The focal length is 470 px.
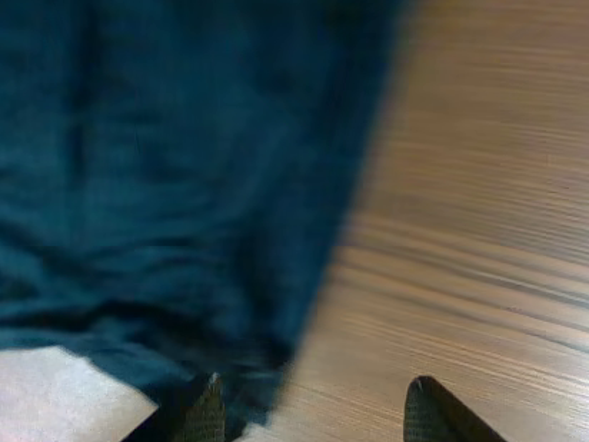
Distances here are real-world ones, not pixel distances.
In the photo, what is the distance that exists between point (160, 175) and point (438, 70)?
0.136m

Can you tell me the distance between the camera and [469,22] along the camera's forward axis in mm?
170

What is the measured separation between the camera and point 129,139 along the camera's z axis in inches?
9.06

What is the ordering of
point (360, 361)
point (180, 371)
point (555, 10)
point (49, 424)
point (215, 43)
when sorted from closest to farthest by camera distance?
point (555, 10), point (215, 43), point (360, 361), point (180, 371), point (49, 424)

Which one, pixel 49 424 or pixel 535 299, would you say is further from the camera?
pixel 49 424

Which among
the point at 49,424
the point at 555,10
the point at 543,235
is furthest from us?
the point at 49,424

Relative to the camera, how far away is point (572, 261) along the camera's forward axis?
0.583 ft

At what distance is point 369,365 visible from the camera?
0.765 feet

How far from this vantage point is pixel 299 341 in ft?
0.795

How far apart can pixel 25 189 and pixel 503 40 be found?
245 millimetres

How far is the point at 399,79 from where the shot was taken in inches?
7.35

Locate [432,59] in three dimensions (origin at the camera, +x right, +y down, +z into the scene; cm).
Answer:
(5.4, -6.3, 17.9)

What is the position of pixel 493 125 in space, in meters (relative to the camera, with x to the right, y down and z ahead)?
(0.077, -0.037, 0.177)

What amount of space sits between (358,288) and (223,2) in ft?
0.461

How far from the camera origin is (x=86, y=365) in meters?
0.335

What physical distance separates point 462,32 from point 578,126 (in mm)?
55

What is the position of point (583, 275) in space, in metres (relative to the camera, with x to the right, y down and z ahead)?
(0.115, 0.021, 0.177)

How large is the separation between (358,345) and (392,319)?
2.5cm

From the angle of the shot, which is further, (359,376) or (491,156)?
(359,376)

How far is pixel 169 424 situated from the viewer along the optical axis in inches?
2.73

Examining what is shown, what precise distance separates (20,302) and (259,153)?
7.31 inches

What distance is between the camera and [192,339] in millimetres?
248

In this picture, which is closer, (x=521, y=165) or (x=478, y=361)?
(x=521, y=165)
